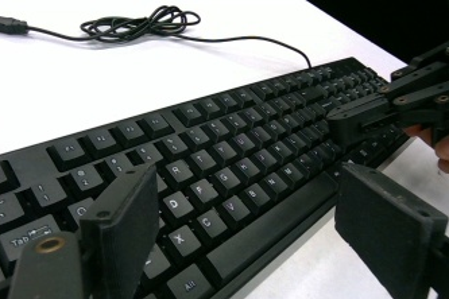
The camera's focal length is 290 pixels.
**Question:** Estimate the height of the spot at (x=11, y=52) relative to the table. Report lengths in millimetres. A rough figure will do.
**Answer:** ~0 millimeters

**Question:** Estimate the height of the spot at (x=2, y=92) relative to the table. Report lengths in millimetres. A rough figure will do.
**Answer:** ~0 millimeters

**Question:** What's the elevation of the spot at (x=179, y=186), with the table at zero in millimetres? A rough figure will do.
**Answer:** ~20 millimeters

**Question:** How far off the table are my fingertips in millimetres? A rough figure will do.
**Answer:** ~77 millimeters

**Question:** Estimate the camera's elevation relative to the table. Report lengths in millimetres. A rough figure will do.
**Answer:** ~160 millimeters

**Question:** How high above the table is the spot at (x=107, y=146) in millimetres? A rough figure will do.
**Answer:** ~23 millimeters

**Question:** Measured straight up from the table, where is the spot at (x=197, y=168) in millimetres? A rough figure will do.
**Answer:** ~21 millimeters

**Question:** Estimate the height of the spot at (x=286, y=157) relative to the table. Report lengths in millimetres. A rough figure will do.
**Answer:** ~21 millimeters

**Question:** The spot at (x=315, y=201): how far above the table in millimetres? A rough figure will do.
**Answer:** ~18 millimeters

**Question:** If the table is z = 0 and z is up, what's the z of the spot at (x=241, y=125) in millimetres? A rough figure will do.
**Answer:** ~23 millimeters

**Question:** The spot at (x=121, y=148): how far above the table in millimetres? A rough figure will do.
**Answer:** ~19 millimeters

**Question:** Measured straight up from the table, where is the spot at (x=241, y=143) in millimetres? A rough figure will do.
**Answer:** ~22 millimeters

